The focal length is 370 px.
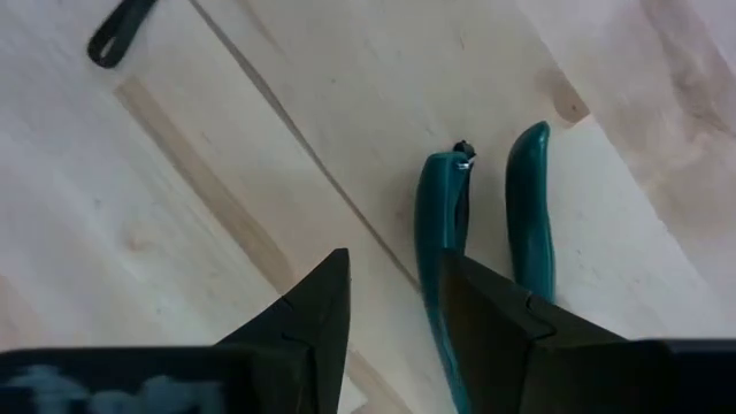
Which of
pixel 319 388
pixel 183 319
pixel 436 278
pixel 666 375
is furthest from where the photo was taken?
pixel 183 319

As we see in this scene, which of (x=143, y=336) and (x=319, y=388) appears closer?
(x=319, y=388)

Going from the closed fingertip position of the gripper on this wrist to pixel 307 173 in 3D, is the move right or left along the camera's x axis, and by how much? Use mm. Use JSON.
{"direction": "left", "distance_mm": 32}

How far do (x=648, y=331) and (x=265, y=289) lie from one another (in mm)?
153

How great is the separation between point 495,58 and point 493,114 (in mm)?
19

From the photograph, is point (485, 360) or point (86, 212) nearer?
point (485, 360)

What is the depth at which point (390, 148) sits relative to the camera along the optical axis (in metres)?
0.136

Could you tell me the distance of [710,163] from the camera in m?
0.136

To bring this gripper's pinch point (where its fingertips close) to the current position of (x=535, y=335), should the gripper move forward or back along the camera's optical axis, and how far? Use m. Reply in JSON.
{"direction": "back", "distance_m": 0.048}

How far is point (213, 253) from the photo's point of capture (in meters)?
0.146

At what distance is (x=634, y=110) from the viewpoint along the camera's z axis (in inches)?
5.28

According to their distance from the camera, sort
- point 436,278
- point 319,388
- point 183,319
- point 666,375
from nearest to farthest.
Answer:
point 666,375
point 319,388
point 436,278
point 183,319

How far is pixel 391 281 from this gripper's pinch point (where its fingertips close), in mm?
37

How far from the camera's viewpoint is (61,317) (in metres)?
0.154

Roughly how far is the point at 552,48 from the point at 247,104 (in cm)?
10.9

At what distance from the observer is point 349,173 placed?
138mm

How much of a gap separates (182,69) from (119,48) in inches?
0.93

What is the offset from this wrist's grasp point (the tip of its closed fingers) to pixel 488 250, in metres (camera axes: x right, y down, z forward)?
(0.035, -0.001, 0.031)

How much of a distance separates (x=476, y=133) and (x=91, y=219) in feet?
0.497

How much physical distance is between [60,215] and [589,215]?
207mm

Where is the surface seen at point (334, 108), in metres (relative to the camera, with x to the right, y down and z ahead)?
(-0.012, -0.034, 0.134)

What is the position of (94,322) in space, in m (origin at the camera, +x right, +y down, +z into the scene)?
(-0.113, 0.049, 0.154)

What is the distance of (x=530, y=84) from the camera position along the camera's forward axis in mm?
130

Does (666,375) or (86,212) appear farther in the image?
(86,212)

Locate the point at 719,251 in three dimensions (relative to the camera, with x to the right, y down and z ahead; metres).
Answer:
(0.135, 0.018, 0.141)

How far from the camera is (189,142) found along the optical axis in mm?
139

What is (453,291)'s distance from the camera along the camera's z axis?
0.093 metres
